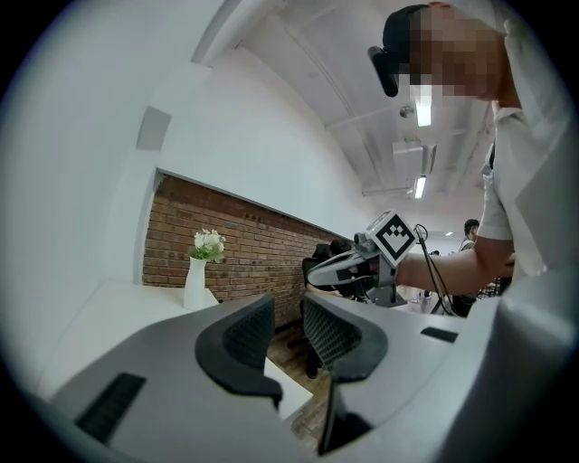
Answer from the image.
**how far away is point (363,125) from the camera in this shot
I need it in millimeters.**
1717

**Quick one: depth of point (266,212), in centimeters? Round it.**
126

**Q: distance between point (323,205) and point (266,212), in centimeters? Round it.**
83

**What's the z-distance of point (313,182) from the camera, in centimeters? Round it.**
156

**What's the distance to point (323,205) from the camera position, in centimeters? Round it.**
174

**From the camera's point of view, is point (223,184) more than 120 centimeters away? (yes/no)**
no

